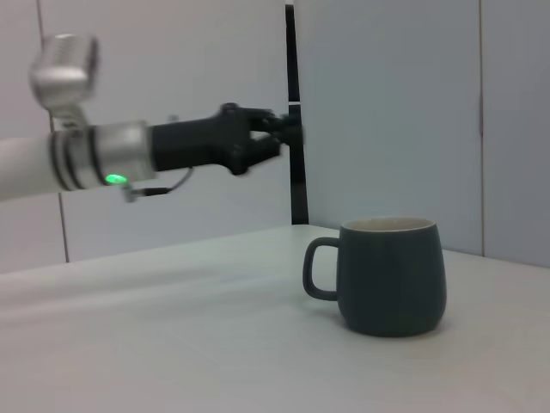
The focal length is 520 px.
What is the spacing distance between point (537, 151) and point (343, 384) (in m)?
0.40

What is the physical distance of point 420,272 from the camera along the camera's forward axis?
416mm

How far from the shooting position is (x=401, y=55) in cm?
74.9

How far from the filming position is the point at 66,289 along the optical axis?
626mm

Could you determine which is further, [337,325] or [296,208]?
[296,208]

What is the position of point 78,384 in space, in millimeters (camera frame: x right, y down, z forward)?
(-142, 124, 369)

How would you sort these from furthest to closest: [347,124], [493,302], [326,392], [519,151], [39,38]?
[347,124] → [39,38] → [519,151] → [493,302] → [326,392]

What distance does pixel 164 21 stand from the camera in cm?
81.7

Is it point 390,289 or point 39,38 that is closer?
point 390,289

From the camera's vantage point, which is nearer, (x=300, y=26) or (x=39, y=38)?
(x=39, y=38)

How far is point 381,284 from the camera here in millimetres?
415

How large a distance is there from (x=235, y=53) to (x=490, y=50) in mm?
429

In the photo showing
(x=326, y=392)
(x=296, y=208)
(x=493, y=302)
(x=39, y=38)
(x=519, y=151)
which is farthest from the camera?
(x=296, y=208)

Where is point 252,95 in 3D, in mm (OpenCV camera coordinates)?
(-50, -199, 920)

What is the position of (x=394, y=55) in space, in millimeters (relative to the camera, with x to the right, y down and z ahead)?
(165, -221, 762)

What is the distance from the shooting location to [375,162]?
2.701 ft

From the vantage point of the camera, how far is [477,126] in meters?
0.66

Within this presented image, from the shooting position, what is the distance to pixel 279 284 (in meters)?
0.59

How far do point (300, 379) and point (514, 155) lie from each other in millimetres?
411

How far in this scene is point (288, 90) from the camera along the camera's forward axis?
3.188ft

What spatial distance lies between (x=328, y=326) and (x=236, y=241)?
0.43 metres

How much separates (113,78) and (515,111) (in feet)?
1.81

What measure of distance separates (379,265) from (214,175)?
0.52 metres
